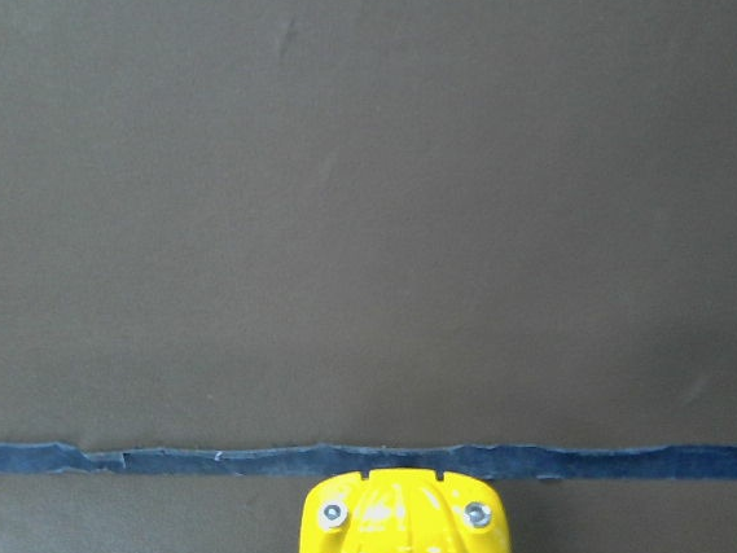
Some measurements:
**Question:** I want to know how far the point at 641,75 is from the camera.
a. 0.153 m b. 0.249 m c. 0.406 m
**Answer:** a

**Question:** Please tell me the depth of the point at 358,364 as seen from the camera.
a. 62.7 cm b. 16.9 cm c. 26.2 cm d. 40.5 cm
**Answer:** b

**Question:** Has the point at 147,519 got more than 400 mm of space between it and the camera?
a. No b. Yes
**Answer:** a

